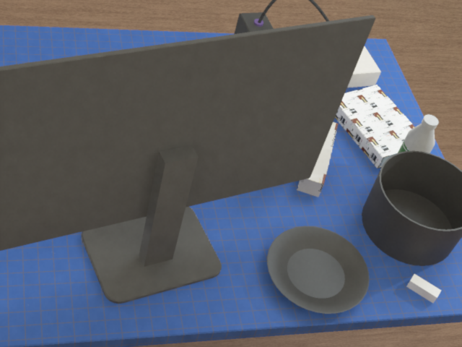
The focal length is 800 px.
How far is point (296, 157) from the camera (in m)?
1.395
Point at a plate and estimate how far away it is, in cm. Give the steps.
Position in the image: (317, 270)
Edges: (270, 245), (365, 293)
Apparent span = √((365 − 270)² + (293 − 245)²) = 106 px
Actual span ≈ 19.2 cm
Depth = focal length × actual span ÷ apparent span = 800 × 19.2 ÷ 106 = 144.9 cm
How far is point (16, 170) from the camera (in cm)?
111.0
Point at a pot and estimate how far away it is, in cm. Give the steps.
Position in the image: (419, 199)
Edges: (411, 151), (411, 264)
Apparent span = 264 − 151 = 113 px
Actual span ≈ 22.5 cm
Depth = focal length × actual span ÷ apparent span = 800 × 22.5 ÷ 113 = 159.3 cm
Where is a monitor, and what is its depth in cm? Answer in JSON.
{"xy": [164, 142], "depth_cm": 120.6}
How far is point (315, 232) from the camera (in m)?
1.519
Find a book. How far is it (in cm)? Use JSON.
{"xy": [373, 123], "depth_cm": 173.7}
